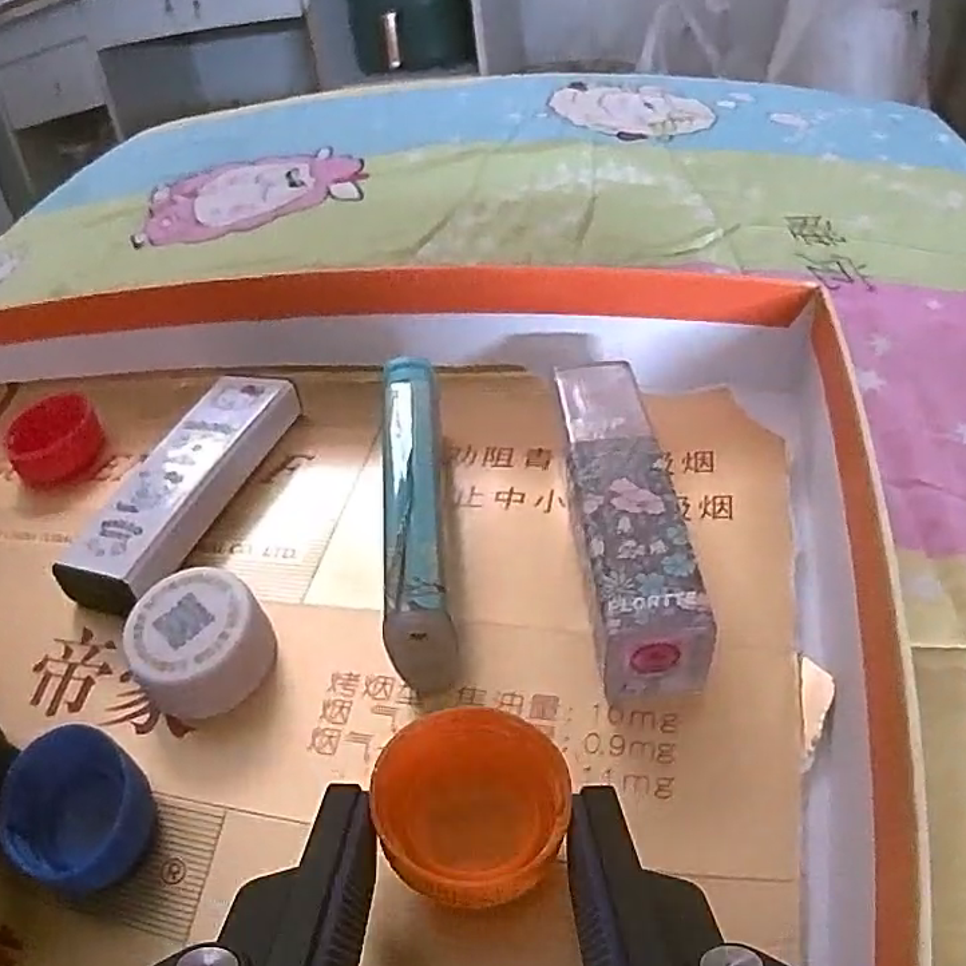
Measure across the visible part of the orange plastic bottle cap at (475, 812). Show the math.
True span ≈ 3.1 cm
Opposite edges: (452, 708), (496, 905)
Span in pixels = √((496 − 452)² + (905 − 708)²) = 202 px
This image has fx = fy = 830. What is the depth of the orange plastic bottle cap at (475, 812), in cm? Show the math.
Depth = focal length × true span ÷ span in pixels = 830 × 3.1 ÷ 202 = 12.7 cm
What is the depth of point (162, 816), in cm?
14.5
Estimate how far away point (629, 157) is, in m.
0.33
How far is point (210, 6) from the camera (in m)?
1.24
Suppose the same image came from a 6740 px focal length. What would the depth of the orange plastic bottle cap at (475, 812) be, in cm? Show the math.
Depth = focal length × true span ÷ span in pixels = 6740 × 3.1 ÷ 202 = 103.4 cm
